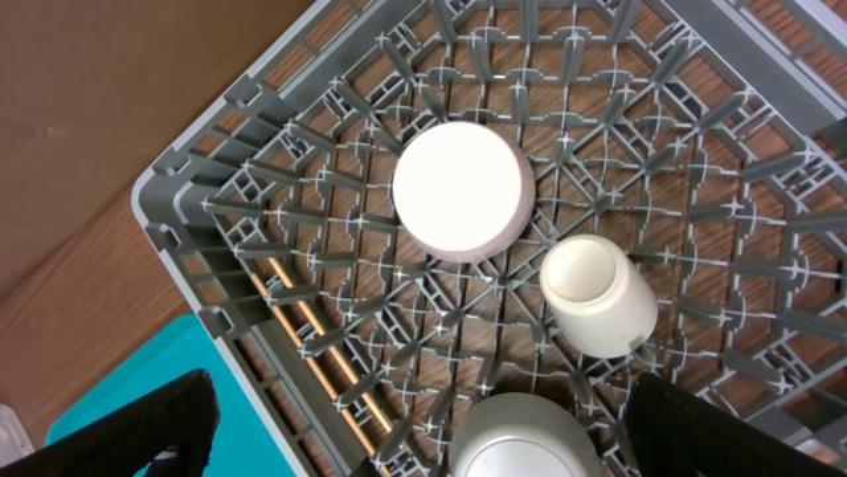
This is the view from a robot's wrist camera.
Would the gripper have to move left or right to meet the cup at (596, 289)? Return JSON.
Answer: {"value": "right"}
